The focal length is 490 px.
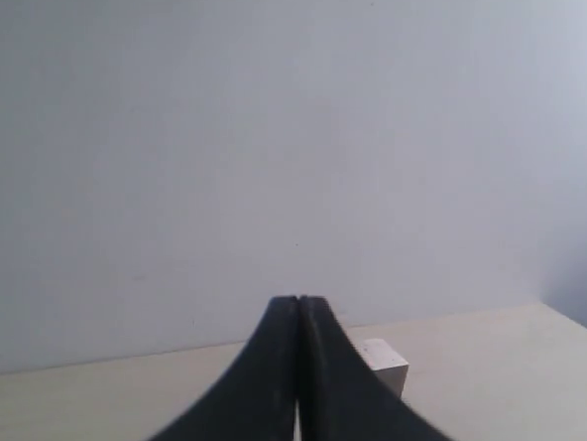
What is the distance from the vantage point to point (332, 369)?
8.3 cm

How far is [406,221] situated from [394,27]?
1.064ft

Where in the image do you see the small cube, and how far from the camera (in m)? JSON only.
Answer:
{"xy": [382, 362], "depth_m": 0.385}

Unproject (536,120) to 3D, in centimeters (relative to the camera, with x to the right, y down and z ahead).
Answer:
(44.7, -18.3, 89.3)

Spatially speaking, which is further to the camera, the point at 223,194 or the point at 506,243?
the point at 506,243

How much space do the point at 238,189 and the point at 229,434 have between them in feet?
2.100

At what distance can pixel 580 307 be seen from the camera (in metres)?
1.174

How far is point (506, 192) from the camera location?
0.929 m

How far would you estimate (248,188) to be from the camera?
2.303 ft

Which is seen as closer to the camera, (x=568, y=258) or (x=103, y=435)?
(x=103, y=435)

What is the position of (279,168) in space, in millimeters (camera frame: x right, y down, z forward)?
(-21, -76, 711)

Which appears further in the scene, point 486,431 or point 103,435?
point 486,431

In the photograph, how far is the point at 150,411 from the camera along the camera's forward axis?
0.626m

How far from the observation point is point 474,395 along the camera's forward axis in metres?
0.752

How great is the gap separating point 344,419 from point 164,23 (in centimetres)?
59.3

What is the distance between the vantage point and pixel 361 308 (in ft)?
2.901

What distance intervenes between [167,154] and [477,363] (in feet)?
2.011

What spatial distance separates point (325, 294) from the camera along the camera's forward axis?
83.6 cm
